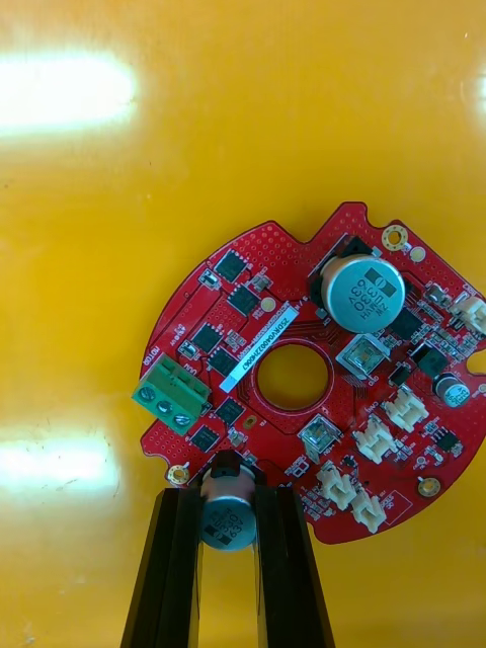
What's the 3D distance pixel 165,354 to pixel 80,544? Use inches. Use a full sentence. From pixel 165,354 to pixel 80,544 it is 3.0 inches.
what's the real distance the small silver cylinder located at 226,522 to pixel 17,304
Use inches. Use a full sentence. The distance of the small silver cylinder located at 226,522 from pixel 17,304 is about 3.0 inches.
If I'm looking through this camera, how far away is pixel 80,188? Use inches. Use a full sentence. From the lens, pixel 80,188 is about 3.7 inches away.
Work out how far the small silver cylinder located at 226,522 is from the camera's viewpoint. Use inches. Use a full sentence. Looking through the camera, the small silver cylinder located at 226,522 is about 3.8 inches away.
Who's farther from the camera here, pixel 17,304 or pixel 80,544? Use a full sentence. Of pixel 17,304 and pixel 80,544, the more remote from the camera is pixel 80,544.
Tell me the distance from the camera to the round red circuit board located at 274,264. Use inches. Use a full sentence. Measured from the camera, the round red circuit board located at 274,264 is 3.7 inches away.
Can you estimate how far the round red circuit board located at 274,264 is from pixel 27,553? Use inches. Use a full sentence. A straight line from pixel 27,553 to the round red circuit board located at 274,264 would be 4.8 inches long.
